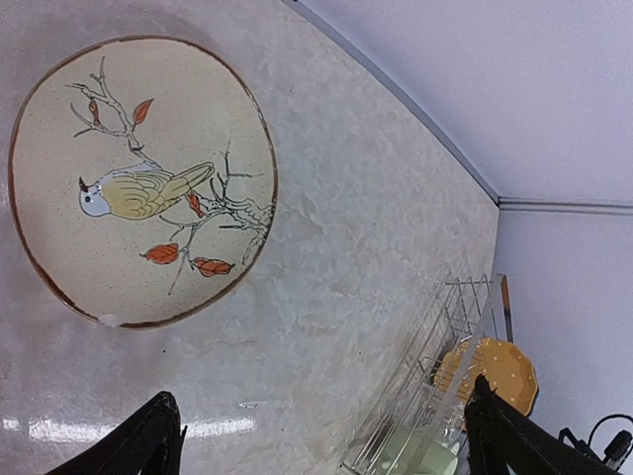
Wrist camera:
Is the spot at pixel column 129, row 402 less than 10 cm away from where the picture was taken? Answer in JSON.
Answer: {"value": false}
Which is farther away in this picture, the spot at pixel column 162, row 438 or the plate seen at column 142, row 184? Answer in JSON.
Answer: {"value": "plate seen at column 142, row 184"}
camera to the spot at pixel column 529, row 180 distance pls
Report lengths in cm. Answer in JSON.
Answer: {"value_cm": 71.6}
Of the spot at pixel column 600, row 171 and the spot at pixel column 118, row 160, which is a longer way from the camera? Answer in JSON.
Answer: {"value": "spot at pixel column 600, row 171"}
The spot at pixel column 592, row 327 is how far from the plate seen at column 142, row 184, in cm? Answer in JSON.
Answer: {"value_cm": 94.5}
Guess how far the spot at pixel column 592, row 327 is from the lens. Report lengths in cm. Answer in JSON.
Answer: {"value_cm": 65.5}
